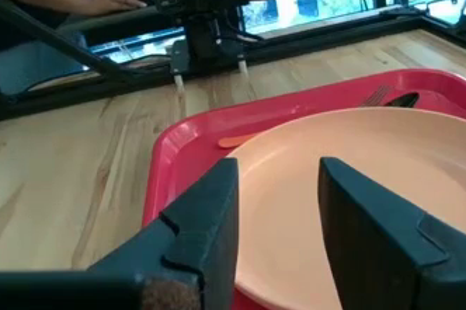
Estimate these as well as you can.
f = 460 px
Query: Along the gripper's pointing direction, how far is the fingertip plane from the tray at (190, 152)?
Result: 364 millimeters or so.
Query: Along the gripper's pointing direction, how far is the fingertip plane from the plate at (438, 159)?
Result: 255 millimeters or so.
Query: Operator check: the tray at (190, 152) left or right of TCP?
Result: Hmm, left.
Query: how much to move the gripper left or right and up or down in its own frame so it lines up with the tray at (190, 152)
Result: The in-plane displacement from the gripper axis to the tray at (190, 152) amounts to 67 millimeters to the left and 183 millimeters down.
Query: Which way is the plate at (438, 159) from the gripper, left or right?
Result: Right, no doubt.
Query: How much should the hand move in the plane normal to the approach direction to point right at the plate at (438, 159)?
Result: Move 160 millimeters to the right and 133 millimeters down.
